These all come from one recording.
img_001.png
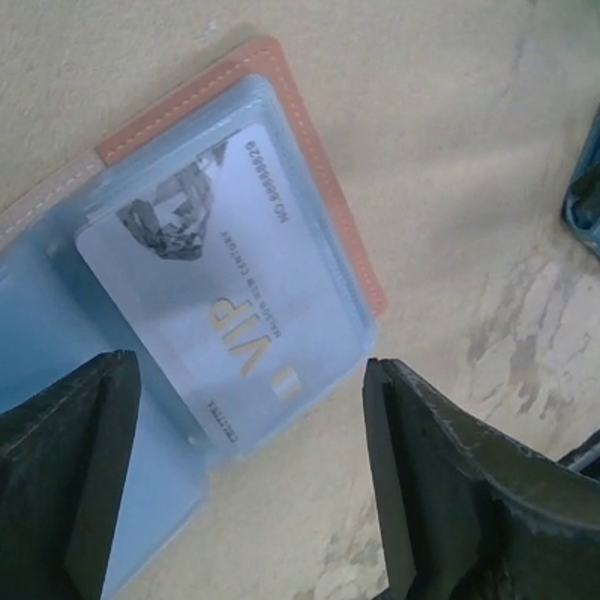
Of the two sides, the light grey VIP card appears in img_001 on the left.
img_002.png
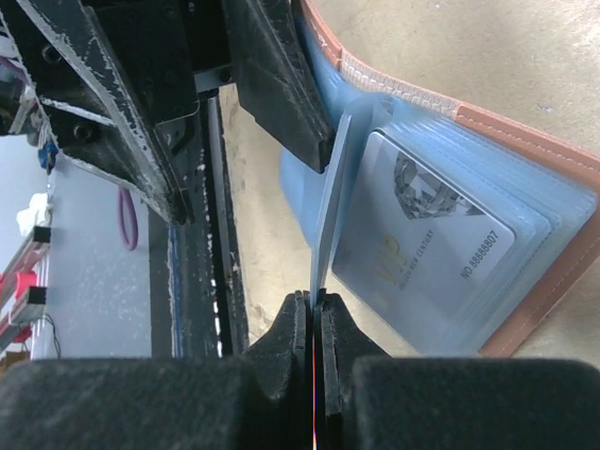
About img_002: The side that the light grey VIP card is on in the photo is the right.
